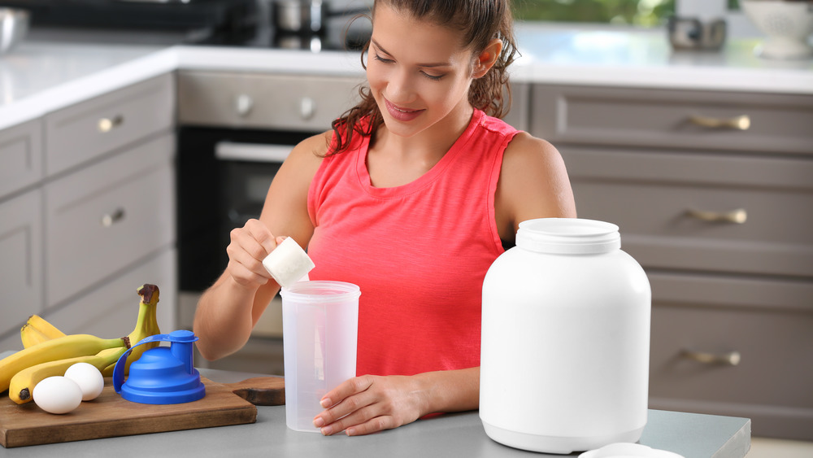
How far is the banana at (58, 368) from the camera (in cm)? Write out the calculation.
Edges: (9, 398), (126, 348)
Actual size ≈ 15.6 cm
Apparent size = √((126 - 9)² + (398 - 348)²) = 127 px
Focal length ≈ 2020 px
Depth = focal length × actual size / apparent size = 2020 × 15.6 / 127 = 248.1 cm
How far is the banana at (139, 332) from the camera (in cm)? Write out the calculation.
Edges: (150, 284), (111, 376)
Actual size ≈ 12.7 cm
Apparent size = √((150 - 111)² + (376 - 284)²) = 100 px
Depth = focal length × actual size / apparent size = 2020 × 12.7 / 100 = 256.5 cm
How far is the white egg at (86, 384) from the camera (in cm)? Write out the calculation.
Edges: (74, 363), (98, 396)
Actual size ≈ 5.0 cm
Apparent size = √((98 - 74)² + (396 - 363)²) = 41 px
Depth = focal length × actual size / apparent size = 2020 × 5.0 / 41 = 246.3 cm
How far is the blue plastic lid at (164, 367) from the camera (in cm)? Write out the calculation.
Edges: (113, 385), (204, 385)
Actual size ≈ 11.1 cm
Apparent size = 204 - 113 = 91 px
Depth = focal length × actual size / apparent size = 2020 × 11.1 / 91 = 246.4 cm
